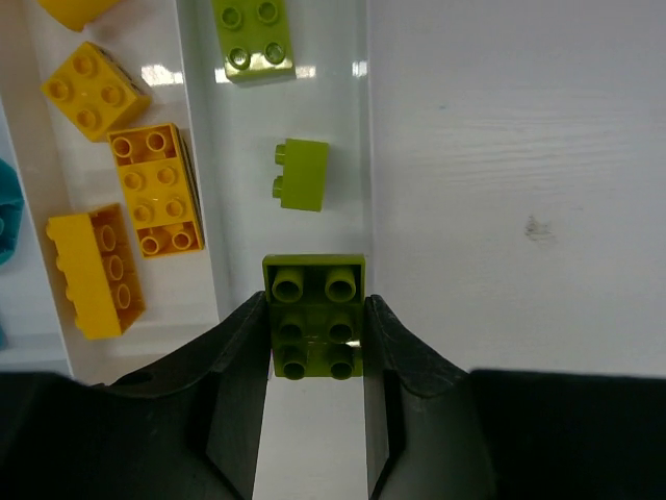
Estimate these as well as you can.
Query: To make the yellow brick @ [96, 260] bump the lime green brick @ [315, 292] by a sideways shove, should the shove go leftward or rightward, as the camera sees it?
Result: rightward
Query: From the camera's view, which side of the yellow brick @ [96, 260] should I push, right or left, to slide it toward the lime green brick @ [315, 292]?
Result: left
